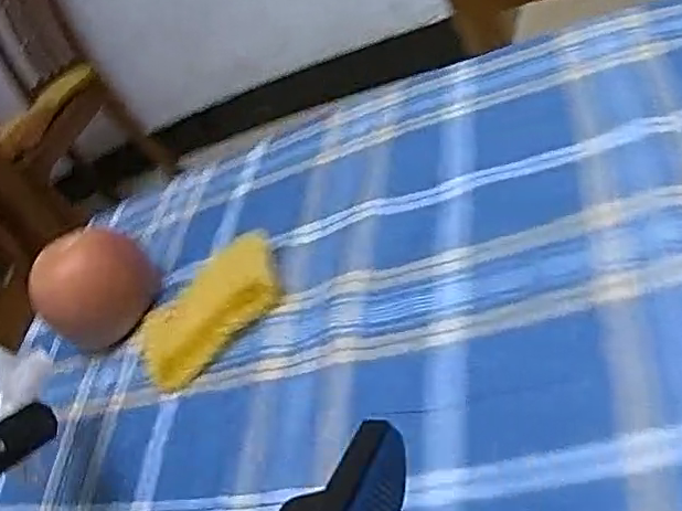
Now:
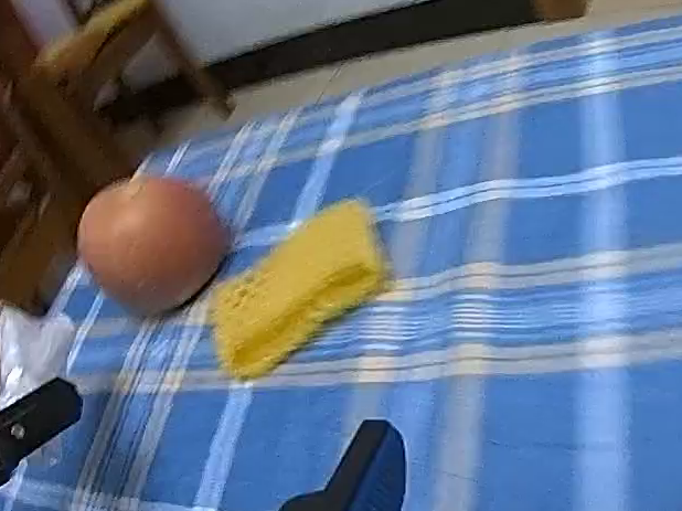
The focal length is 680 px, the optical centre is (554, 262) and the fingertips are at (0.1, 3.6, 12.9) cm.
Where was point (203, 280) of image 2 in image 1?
[138, 315]
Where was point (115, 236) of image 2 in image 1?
[59, 281]
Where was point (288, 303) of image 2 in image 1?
[201, 322]
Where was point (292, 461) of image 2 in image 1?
[208, 453]
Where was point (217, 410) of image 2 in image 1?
[151, 420]
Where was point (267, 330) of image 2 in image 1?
[186, 347]
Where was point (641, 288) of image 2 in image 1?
[483, 275]
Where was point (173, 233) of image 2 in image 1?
[109, 275]
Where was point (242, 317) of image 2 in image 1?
[166, 339]
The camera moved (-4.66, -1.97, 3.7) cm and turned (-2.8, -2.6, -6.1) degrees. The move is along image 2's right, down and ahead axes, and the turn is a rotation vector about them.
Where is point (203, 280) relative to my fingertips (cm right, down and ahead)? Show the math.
Same point in image 1: (138, 315)
Lens distortion: large, but it mostly cancels out here
Corrected for the turn = (138, 315) rotated by (2.8, 2.6, 6.1) degrees = (178, 239)
Parallax in y = 239 - 280 = -41 px
Pixels from centre = 239 - 262 = -23 px
Depth = (focal length * move down - pixels from centre * move ahead) / parallax = (680 * (-1.97) - (-23) * 3.7) / (-41) = (-1339.6 - (-85.1)) / (-41) = -1254.5 / (-41) = 30.6 cm
Right of the camera: about -17.5 cm
Down from the camera: about 0.9 cm
Offset = (right, down, depth) - fingertips = (-17.5, 0.9, 30.6) - (0.1, 3.6, 12.9) = (-17.6, -2.7, 17.7) cm
Between the fingers? no
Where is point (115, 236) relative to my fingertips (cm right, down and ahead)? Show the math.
Same point in image 1: (59, 281)
Lens distortion: too large to triangulate
Depth by eye: about 27.1 cm
Right of the camera: about -20.7 cm
Down from the camera: about -1.2 cm
Offset = (right, down, depth) - fingertips = (-20.7, -1.2, 27.1) - (0.1, 3.6, 12.9) = (-20.8, -4.8, 14.2) cm
Between the fingers? no
